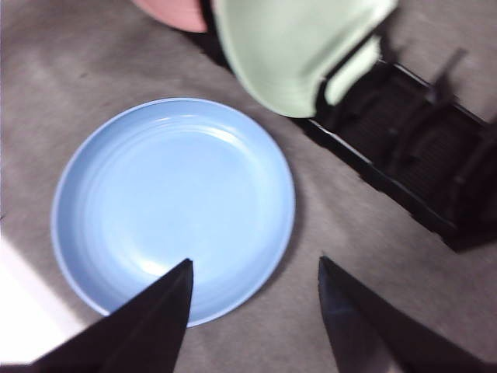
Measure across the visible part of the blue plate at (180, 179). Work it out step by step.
Real size ≈ 20.0 cm
Edges: (56, 193), (292, 226)
Size in the image = √((292 − 56)² + (226 − 193)²) = 238 px
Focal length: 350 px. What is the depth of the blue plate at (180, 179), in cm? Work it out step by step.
Depth = focal length × real size / size in the image = 350 × 20.0 / 238 = 29.4 cm
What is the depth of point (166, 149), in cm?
33.1
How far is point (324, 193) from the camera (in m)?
0.323
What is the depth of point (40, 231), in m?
0.312
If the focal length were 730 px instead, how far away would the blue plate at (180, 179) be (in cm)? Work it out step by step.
Depth = focal length × real size / size in the image = 730 × 20.0 / 238 = 61.3 cm
